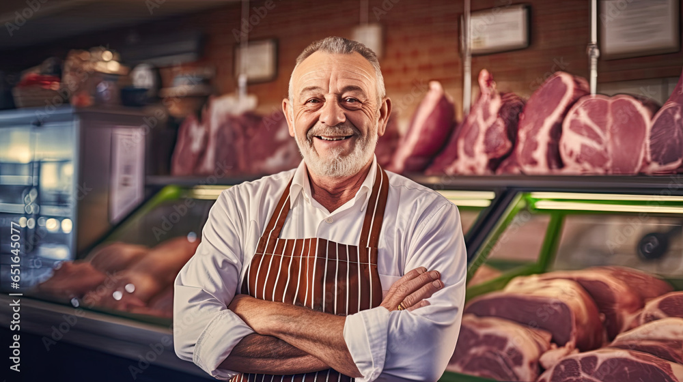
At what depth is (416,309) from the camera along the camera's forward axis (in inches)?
51.4

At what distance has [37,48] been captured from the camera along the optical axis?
4027 millimetres

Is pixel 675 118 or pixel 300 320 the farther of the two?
pixel 675 118

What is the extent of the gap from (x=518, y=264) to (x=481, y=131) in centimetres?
55

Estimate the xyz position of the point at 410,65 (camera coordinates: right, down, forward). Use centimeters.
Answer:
(38, -69, 297)

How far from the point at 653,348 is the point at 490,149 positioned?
913 millimetres

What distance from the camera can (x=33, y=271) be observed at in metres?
2.79

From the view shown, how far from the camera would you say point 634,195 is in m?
1.79

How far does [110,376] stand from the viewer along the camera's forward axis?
7.30 ft

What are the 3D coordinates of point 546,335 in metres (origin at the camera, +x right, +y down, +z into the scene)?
(0.66, 0.47, 1.75)

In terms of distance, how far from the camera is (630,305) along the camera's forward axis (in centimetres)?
175

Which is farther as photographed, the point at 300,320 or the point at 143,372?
the point at 143,372

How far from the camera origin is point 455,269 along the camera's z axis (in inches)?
54.6

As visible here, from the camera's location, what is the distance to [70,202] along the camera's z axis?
120 inches

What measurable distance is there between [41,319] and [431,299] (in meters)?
2.01

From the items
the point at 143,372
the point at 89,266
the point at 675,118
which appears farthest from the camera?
the point at 89,266

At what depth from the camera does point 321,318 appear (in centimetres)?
134

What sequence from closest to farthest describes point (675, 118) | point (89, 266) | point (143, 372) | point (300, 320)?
point (300, 320) < point (675, 118) < point (143, 372) < point (89, 266)

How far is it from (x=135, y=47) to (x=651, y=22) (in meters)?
3.35

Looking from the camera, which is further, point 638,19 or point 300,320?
point 638,19

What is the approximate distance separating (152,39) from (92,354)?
2486 mm

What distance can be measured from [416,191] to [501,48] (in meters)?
1.42

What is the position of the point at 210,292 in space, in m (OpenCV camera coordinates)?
(-0.35, 0.27, 1.43)
